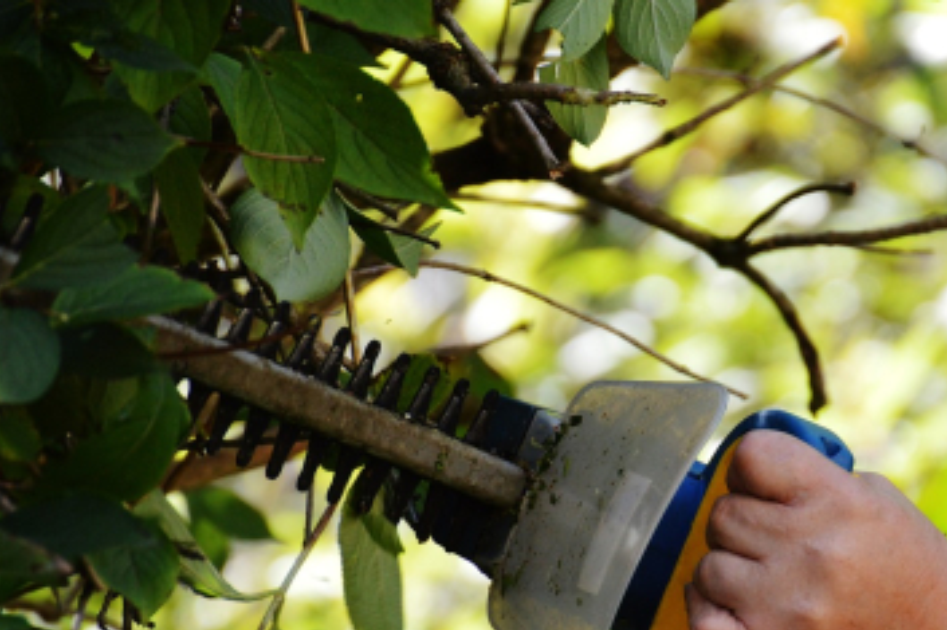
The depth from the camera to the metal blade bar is 653mm.
